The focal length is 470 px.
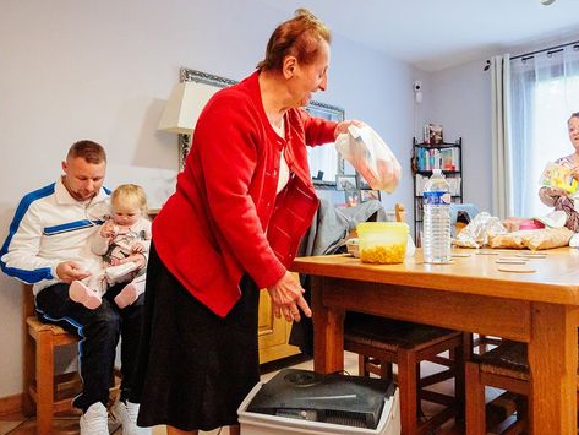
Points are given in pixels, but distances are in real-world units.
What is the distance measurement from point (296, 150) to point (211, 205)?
35 centimetres

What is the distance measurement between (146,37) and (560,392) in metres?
2.69

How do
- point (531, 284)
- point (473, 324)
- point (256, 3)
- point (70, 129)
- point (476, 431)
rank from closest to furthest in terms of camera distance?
1. point (531, 284)
2. point (473, 324)
3. point (476, 431)
4. point (70, 129)
5. point (256, 3)

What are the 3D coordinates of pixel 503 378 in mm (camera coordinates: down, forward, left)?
(451, 1284, -603)

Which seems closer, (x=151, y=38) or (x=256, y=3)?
(x=151, y=38)

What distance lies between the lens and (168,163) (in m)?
2.87

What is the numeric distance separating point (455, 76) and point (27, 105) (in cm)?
398

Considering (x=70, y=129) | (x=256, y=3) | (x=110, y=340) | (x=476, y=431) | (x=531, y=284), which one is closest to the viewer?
(x=531, y=284)

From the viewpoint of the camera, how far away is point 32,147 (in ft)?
7.81

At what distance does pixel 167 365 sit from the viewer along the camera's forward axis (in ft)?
4.09

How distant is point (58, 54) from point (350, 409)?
7.56 ft

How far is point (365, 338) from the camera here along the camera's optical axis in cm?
165

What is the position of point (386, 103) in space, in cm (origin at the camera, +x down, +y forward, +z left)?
(-111, 446, -94)

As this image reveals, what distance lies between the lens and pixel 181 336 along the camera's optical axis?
4.10 feet

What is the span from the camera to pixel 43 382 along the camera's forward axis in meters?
1.91

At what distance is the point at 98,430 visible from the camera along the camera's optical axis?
183 centimetres

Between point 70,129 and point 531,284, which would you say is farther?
point 70,129

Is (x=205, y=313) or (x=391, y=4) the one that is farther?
(x=391, y=4)

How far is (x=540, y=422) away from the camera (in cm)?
104

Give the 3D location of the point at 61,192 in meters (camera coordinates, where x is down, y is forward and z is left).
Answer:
(-0.11, 2.15, 1.00)

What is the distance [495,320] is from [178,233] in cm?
81

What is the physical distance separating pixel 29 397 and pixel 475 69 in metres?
4.53

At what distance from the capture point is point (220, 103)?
1.14 metres
